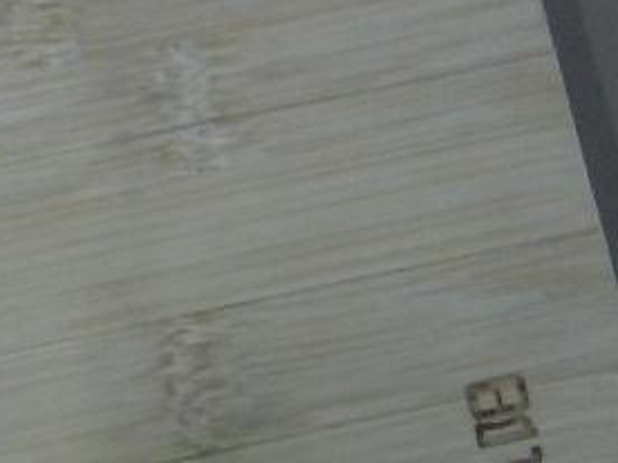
<question>Q: distance between the surface at [220, 50] and the surface at [513, 209], in centimeters?</question>
<answer>Roughly 5.5 centimeters in a straight line.</answer>
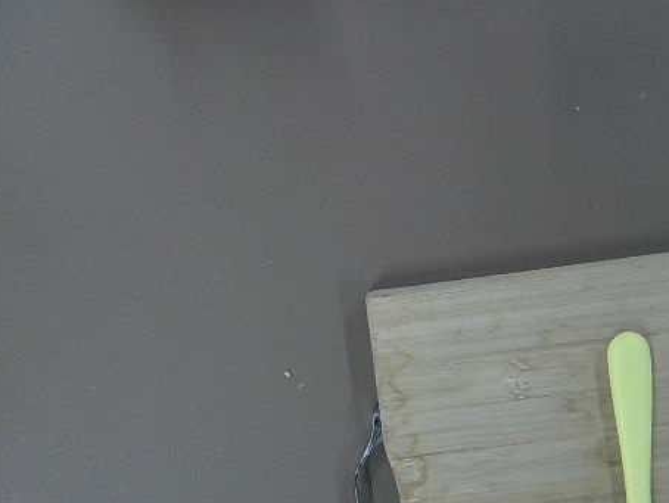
<question>Q: distance between the surface at [16, 96] and the surface at [72, 214], in centimeters?</question>
<answer>Roughly 6.7 centimeters in a straight line.</answer>
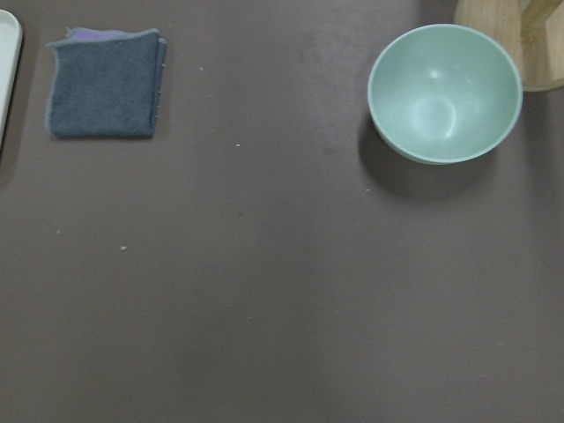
<question>Q: distance between the surface at [166, 181] and the surface at [141, 249], in centimeters?</question>
<answer>Roughly 7.7 centimeters in a straight line.</answer>
